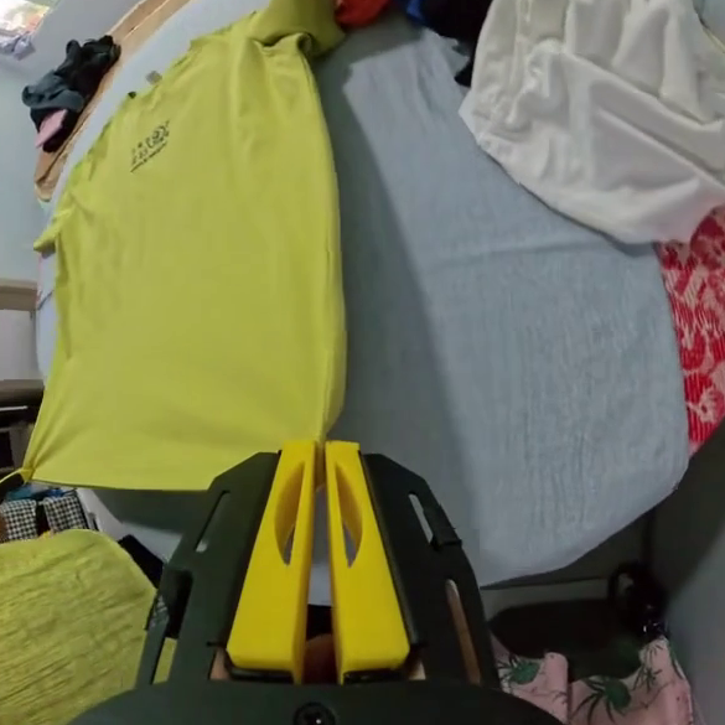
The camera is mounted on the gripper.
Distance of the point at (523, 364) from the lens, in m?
0.366 m
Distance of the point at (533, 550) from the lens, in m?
0.334 m
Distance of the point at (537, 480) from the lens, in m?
0.344 m
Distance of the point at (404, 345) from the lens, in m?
0.412 m
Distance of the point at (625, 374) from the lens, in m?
0.327 m
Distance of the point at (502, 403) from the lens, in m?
0.369 m
